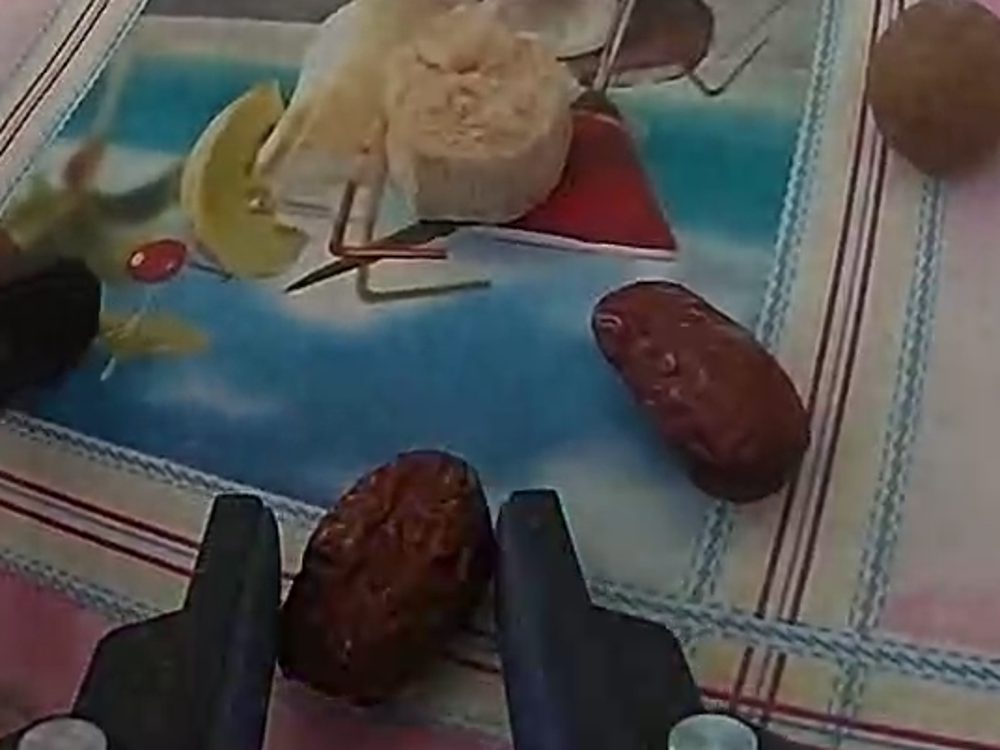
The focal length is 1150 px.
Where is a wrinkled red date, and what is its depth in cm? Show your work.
Location: (713, 396)
Opposite edges: (650, 424), (759, 342)
Apparent size = √((759 - 650)² + (424 - 342)²) = 136 px
Real size ≈ 1.5 cm
Depth = focal length · real size / apparent size = 1150 · 1.5 / 136 = 12.7 cm
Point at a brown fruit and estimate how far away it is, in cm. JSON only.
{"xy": [941, 75], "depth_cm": 13.4}
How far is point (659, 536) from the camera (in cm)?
12.4
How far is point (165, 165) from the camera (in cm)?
18.1
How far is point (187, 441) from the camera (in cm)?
14.7
